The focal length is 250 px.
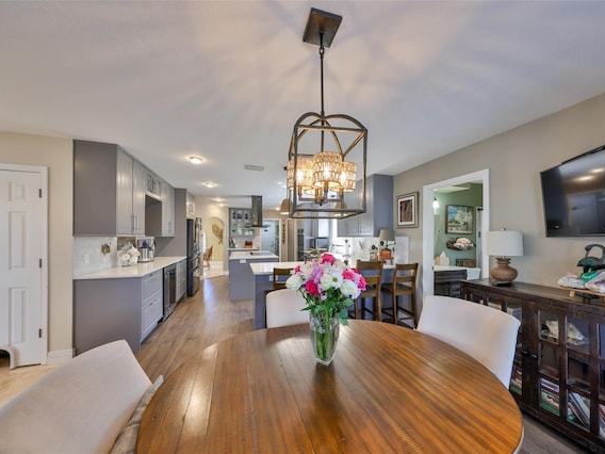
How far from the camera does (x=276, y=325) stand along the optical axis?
1782 millimetres

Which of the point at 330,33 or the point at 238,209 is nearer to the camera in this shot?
the point at 330,33

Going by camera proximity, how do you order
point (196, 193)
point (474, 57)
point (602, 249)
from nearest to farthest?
point (474, 57) → point (602, 249) → point (196, 193)

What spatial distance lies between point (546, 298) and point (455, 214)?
3.27 metres

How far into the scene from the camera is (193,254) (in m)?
5.83

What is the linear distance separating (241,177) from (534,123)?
159 inches

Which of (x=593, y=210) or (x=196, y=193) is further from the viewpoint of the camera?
(x=196, y=193)

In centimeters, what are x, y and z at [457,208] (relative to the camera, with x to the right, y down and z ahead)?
(298, -36, 477)

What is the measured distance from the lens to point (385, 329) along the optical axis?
1.60 meters

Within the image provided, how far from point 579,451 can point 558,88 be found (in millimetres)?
2478

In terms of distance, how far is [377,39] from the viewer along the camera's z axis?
1.37m

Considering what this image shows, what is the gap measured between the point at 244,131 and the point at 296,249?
6062mm

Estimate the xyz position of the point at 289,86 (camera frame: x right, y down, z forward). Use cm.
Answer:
(-10, -102, 181)

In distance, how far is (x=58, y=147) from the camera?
275cm

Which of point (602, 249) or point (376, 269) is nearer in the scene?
point (602, 249)

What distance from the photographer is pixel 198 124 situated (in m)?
2.41

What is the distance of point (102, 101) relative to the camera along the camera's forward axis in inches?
79.6

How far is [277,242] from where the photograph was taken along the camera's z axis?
9793mm

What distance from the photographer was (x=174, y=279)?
446cm

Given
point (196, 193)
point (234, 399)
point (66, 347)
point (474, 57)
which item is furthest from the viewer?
point (196, 193)

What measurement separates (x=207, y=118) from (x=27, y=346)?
3043 mm

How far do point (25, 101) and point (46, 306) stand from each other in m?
2.03

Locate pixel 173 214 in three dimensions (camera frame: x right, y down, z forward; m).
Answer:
(-2.87, -0.27, 5.53)
